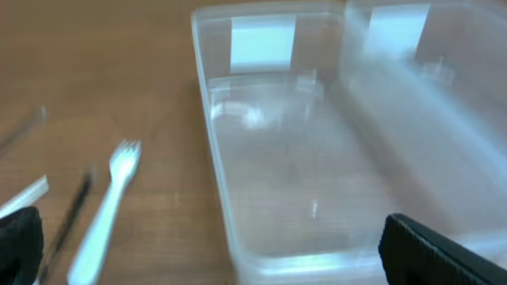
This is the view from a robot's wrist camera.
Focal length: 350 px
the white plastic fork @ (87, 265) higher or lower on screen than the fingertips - lower
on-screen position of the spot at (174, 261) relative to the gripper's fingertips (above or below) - below
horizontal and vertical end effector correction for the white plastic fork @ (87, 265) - 97 millimetres left, 159 millimetres down
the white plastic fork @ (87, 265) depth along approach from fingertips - 114 millimetres
